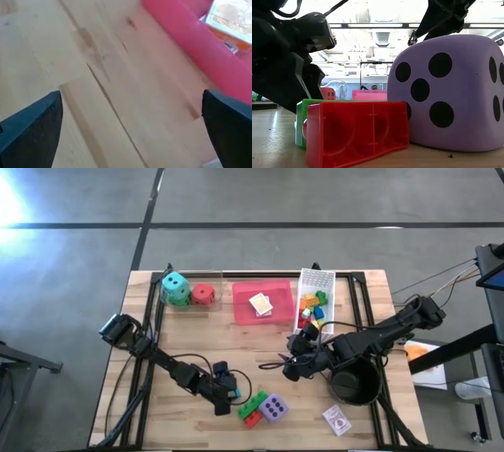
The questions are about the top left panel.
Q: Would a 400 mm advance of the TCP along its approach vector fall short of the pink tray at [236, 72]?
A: No.
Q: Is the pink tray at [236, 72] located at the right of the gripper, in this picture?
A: Yes.
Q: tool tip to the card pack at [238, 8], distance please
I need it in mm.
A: 277 mm.
